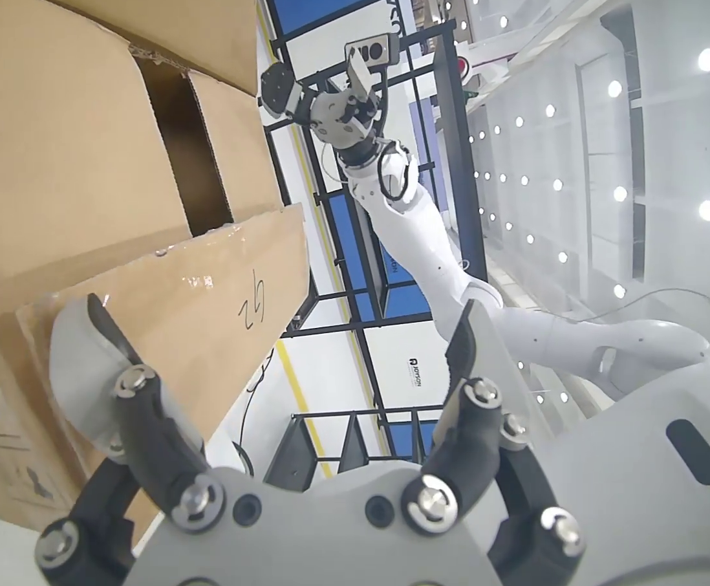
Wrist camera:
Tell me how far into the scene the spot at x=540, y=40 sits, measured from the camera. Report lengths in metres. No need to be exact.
about 4.0 meters

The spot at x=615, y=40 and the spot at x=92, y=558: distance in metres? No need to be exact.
about 5.8 meters

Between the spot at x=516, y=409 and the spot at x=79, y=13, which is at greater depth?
the spot at x=79, y=13

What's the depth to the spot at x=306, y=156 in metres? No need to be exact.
about 2.9 meters

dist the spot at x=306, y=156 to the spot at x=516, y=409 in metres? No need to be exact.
about 3.2 meters

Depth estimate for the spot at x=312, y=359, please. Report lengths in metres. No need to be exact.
about 2.4 meters

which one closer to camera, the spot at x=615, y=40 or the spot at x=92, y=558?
the spot at x=92, y=558

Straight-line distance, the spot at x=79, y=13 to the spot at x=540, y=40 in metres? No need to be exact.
about 5.6 meters

